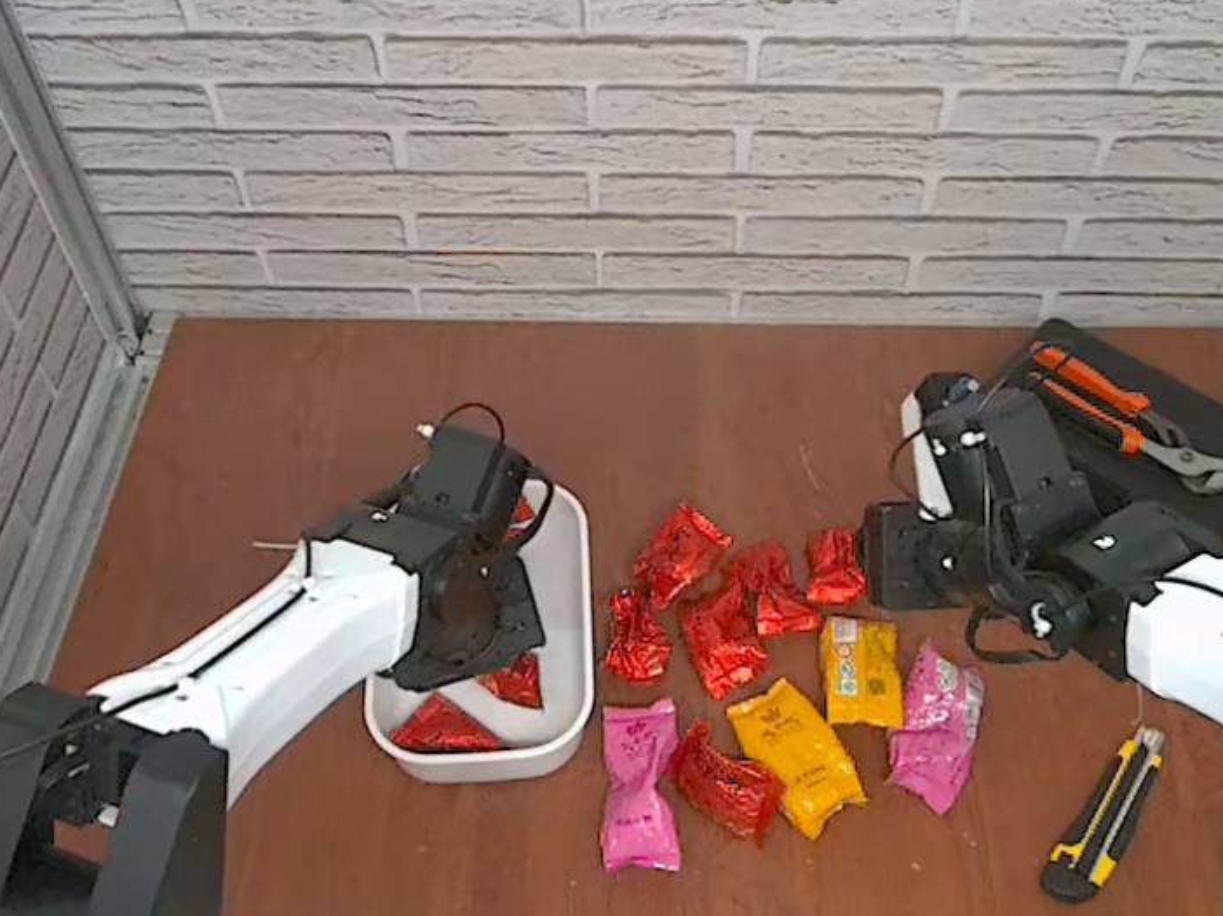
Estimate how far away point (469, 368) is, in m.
1.208
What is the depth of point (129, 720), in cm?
48.8
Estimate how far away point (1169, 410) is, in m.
1.093
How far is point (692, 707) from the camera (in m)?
0.976
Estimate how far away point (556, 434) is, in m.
1.153
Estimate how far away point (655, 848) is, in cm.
86.8
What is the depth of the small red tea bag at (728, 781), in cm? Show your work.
Physical span ≈ 9.2 cm
Edges: (681, 734), (774, 828)
Apparent span = √((774 − 681)² + (828 − 734)²) = 132 px
Focal length ≈ 1260 px
Distance from the camera = focal length × physical span ÷ apparent span = 1260 × 9.2 ÷ 132 = 87.8 cm
